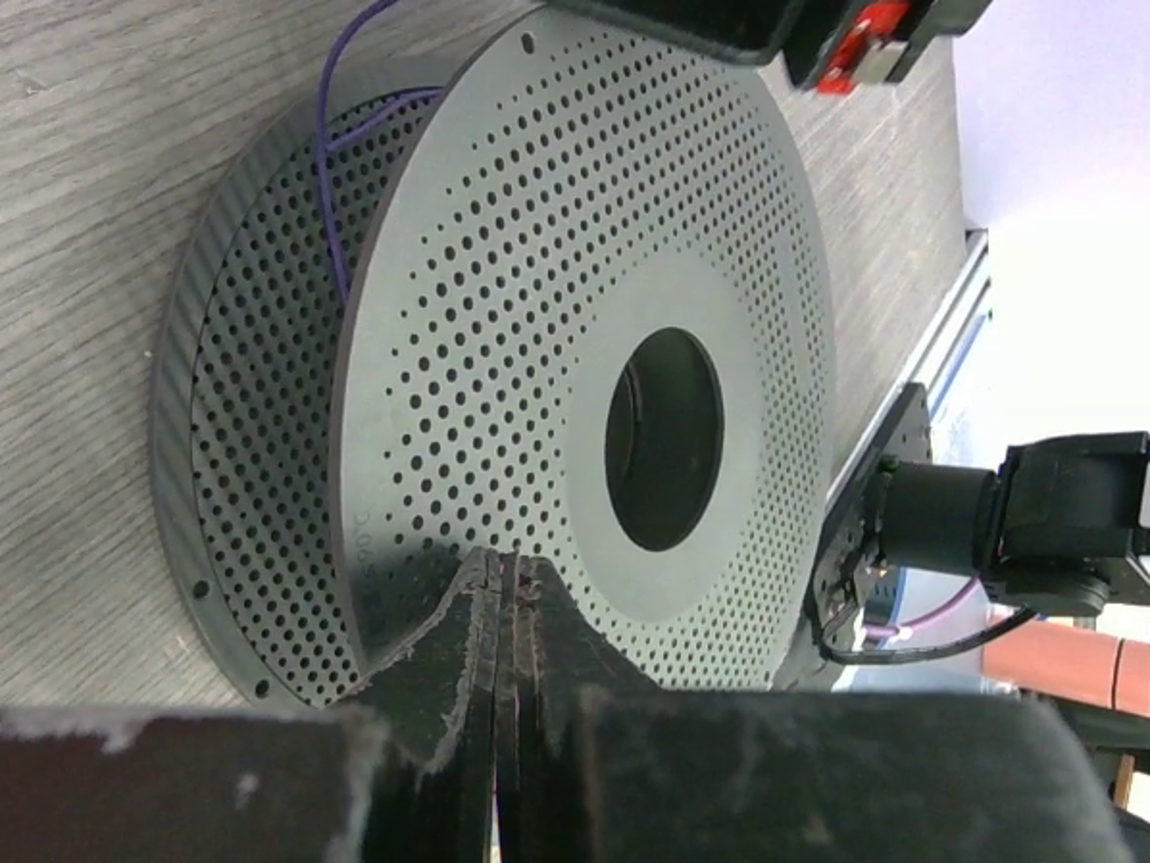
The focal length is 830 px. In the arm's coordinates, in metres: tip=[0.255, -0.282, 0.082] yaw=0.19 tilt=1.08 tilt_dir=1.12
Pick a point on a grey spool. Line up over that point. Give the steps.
Grey spool: pixel (591, 296)
Spot straight below the gripper: (293, 525)
Offset right in the image ~ 0.030 m
Offset up in the image ~ 0.051 m
Image right, in the arm's axes = (cos(yaw), sin(yaw)) = (cos(0.19), sin(0.19)) = (0.982, 0.189)
Image up, in the arm's axes = (-sin(yaw), cos(yaw)) = (-0.189, 0.982)
Move = offset right * image right + offset up * image up = 0.030 * (0.982, 0.189) + 0.051 * (-0.189, 0.982) = (0.020, 0.056) m
Target = tip + move = (0.255, -0.282) + (0.020, 0.056) = (0.275, -0.226) m
Length of the move = sqrt(0.020**2 + 0.056**2) = 0.059 m
Lined up to begin with (within 0.02 m)? 0.059 >= 0.02, so no
